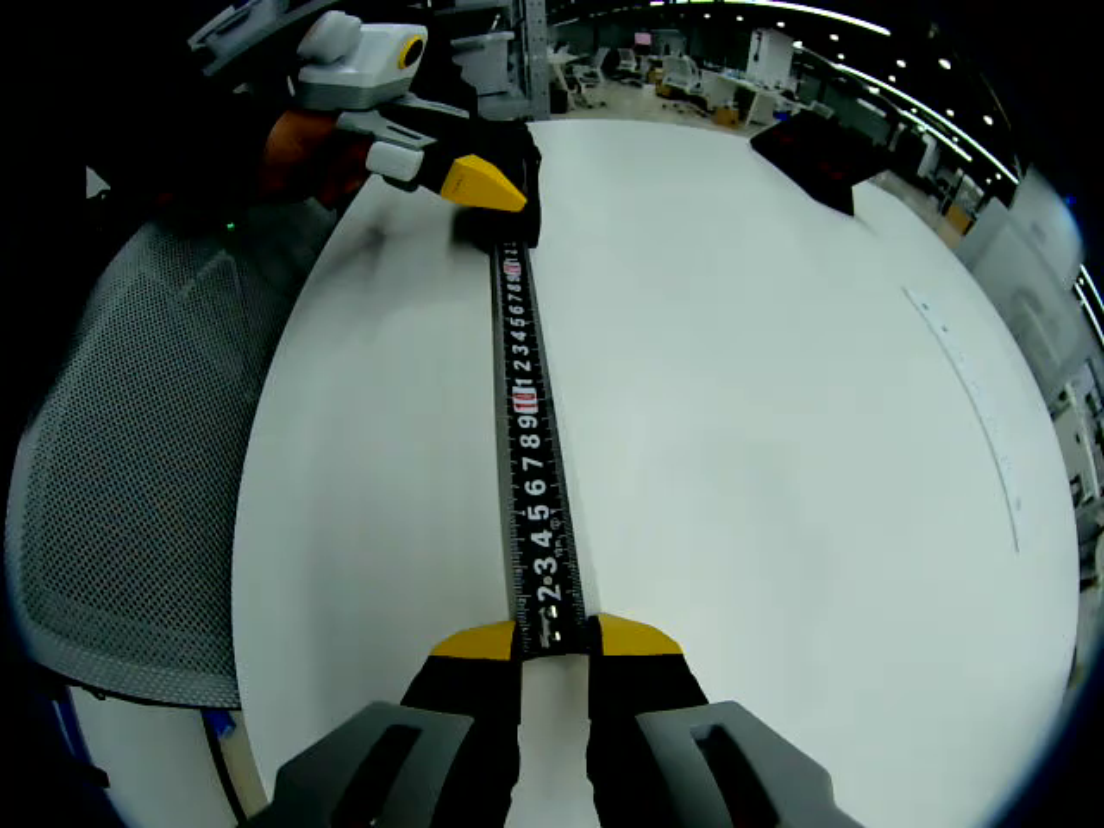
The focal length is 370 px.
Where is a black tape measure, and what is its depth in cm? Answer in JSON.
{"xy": [549, 613], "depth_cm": 10.6}
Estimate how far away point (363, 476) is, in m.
0.149
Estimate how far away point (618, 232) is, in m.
0.217
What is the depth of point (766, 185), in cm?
26.7
